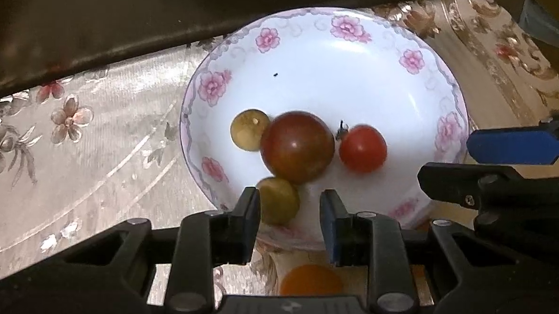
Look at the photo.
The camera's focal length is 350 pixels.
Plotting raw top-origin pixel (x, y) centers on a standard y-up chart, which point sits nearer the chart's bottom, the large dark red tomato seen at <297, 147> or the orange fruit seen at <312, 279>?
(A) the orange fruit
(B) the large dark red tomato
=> (B) the large dark red tomato
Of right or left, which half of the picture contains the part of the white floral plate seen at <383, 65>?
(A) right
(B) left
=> (A) right
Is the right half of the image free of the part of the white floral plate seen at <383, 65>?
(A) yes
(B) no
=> (B) no
